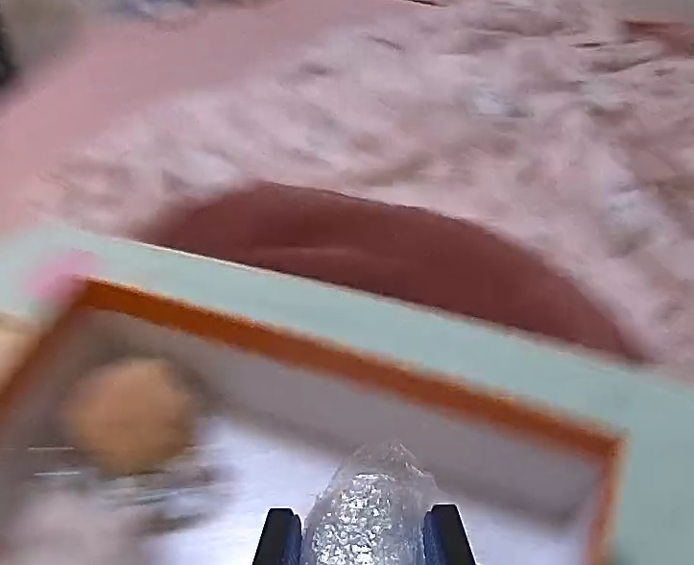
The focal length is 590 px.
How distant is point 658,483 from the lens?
0.775ft

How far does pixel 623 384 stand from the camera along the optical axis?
0.28 m

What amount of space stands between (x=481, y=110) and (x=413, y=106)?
0.268 feet

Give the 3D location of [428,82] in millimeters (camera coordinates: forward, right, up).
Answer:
(659, 92, 235)

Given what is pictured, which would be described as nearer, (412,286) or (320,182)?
(412,286)

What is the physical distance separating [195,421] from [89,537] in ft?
0.26

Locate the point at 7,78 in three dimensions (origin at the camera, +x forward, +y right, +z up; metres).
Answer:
(1.593, -1.072, 0.690)

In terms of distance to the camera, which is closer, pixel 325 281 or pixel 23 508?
pixel 23 508

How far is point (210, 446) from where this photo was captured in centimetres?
27.1

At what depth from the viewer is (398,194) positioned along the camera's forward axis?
24.14 inches

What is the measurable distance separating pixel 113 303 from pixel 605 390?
0.808 feet

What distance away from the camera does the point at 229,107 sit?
773mm

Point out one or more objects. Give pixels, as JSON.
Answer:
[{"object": "crinkly clear plastic wad", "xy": [368, 557]}]

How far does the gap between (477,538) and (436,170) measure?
0.45m

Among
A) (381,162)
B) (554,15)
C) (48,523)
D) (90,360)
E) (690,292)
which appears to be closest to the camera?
(48,523)

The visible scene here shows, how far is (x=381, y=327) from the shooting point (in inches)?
12.45

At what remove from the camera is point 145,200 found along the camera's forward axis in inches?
25.53

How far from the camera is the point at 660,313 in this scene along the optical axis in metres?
0.46
